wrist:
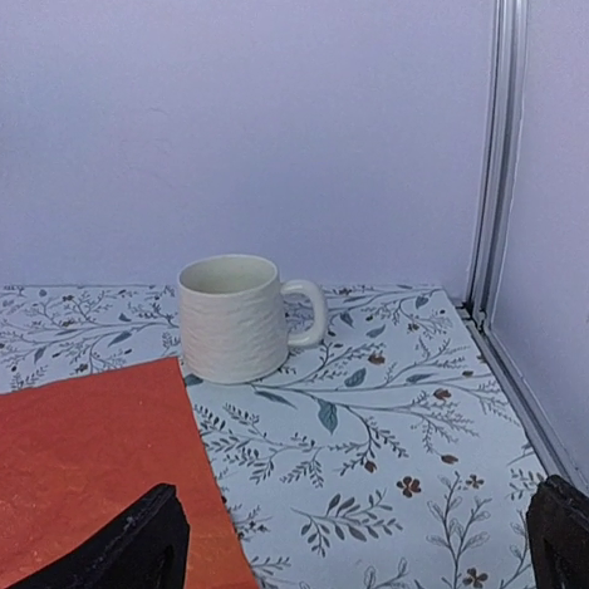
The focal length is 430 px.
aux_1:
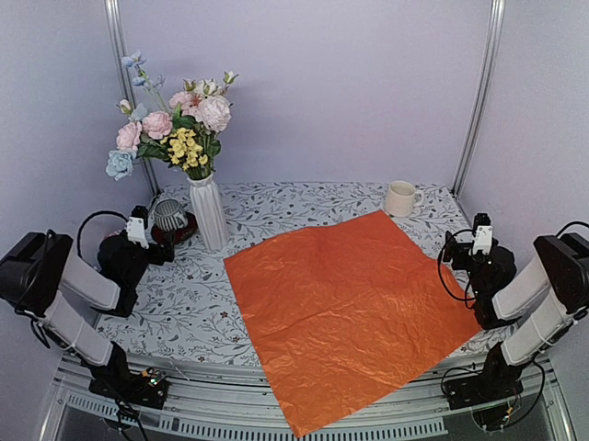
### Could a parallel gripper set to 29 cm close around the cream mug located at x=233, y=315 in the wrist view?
Yes

